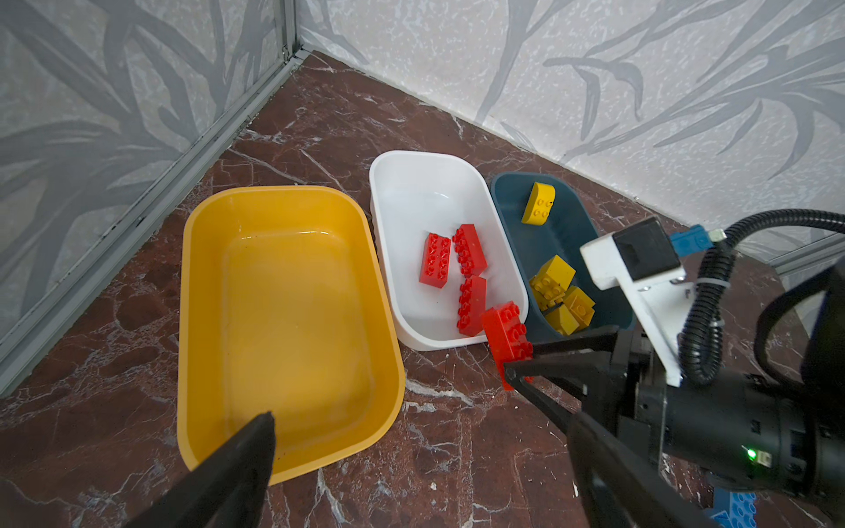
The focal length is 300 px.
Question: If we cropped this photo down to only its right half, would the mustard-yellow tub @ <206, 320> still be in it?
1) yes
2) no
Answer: 2

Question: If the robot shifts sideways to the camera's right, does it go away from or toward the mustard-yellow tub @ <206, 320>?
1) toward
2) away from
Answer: 2

